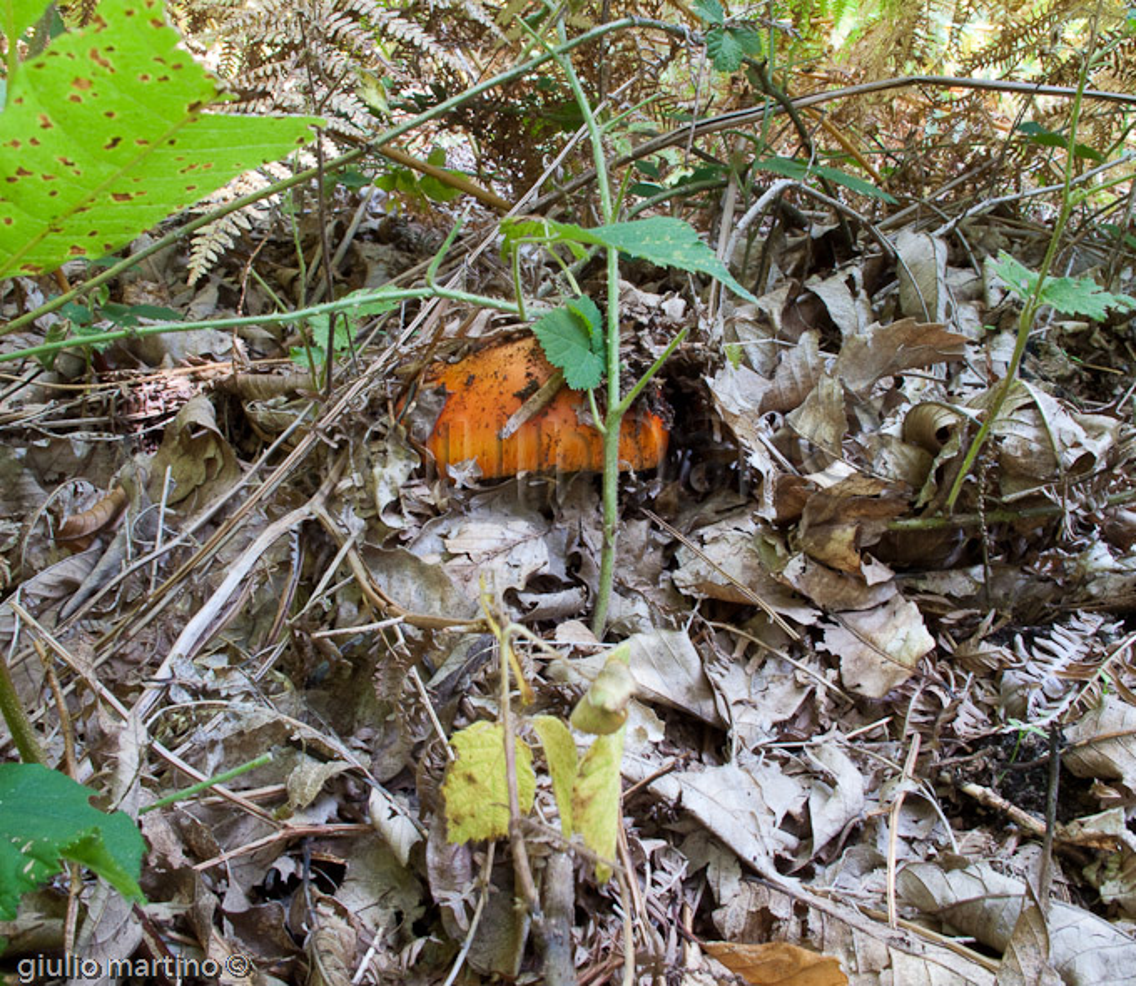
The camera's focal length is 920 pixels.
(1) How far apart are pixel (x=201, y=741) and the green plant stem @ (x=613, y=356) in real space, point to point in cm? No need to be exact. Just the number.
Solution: 21
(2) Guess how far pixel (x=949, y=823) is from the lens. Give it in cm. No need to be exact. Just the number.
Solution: 34
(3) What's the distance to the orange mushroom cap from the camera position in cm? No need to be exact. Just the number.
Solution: 41
